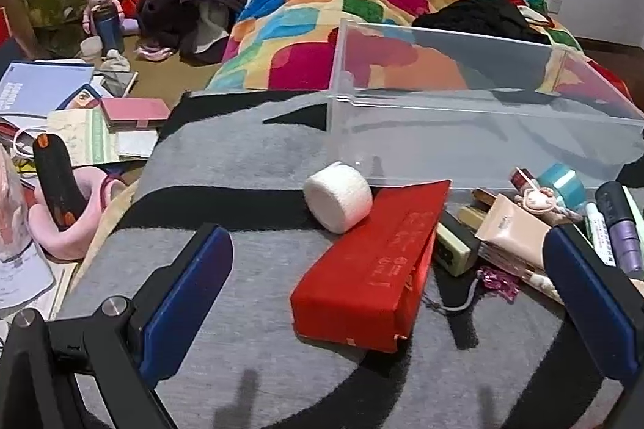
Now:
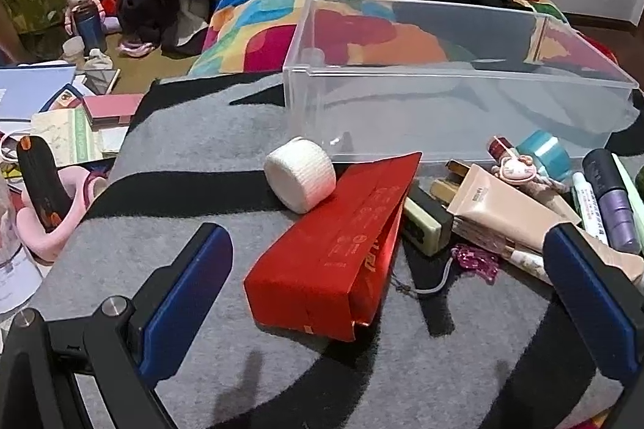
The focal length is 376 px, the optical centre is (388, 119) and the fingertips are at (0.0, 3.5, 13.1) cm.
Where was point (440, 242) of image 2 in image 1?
[466, 264]
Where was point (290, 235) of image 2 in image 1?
[330, 254]
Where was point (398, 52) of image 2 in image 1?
[419, 76]
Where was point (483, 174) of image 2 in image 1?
[507, 204]
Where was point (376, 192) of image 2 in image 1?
[410, 216]
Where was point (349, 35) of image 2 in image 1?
[372, 56]
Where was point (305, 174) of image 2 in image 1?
[346, 197]
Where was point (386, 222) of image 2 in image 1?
[423, 245]
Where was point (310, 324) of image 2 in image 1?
[352, 337]
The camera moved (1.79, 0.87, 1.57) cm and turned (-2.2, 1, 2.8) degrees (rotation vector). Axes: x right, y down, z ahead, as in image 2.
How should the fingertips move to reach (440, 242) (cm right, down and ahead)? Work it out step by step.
In image 1: (466, 264)
Lens distortion: too large to triangulate
Estimated depth ≈ 18.9 cm
Right of the camera ≈ 2.7 cm
Down from the camera ≈ 6.5 cm
From the fingertips = (right, down, depth) - fingertips = (2.7, 6.5, 18.9) - (0.0, 3.5, 13.1) = (2.7, 3.0, 5.8) cm
If I closed now, would that point be between the fingertips? no
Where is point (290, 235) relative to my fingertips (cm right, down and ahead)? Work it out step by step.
In image 1: (330, 254)
Lens distortion: too large to triangulate
Estimated depth ≈ 17.6 cm
Right of the camera ≈ -4.9 cm
Down from the camera ≈ 5.8 cm
From the fingertips = (right, down, depth) - fingertips = (-4.9, 5.8, 17.6) - (0.0, 3.5, 13.1) = (-4.9, 2.3, 4.5) cm
If I closed now, would that point be between the fingertips? no
